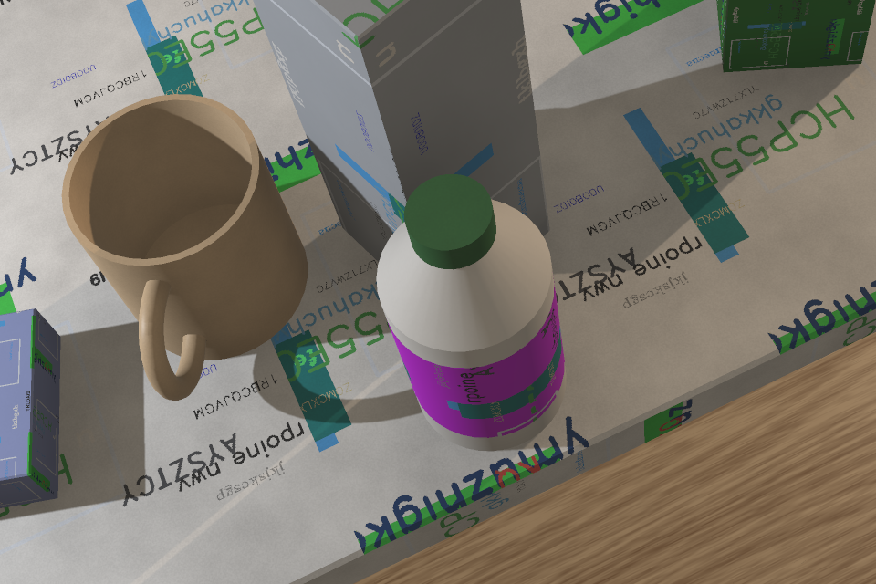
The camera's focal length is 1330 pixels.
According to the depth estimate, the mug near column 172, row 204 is 611 millimeters from the camera.
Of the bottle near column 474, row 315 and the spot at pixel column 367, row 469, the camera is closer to the bottle near column 474, row 315.
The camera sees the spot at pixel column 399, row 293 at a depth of 469 millimeters.
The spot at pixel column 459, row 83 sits 466 millimeters from the camera.
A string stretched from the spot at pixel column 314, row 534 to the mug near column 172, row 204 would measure 171 millimeters.
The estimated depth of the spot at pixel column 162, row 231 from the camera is 619 millimeters.
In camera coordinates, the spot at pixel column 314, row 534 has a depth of 543 millimeters.
